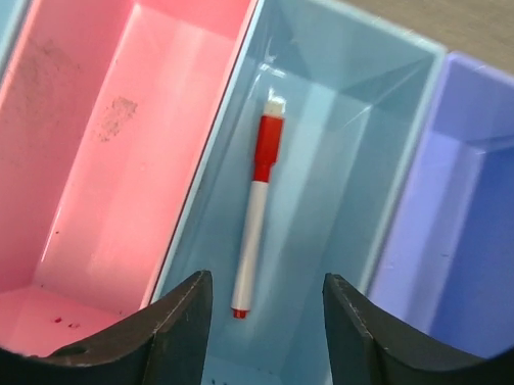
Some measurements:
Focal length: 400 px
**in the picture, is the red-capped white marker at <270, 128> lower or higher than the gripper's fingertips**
higher

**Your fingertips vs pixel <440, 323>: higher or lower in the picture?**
higher

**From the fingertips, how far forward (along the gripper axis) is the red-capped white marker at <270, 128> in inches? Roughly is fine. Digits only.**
4

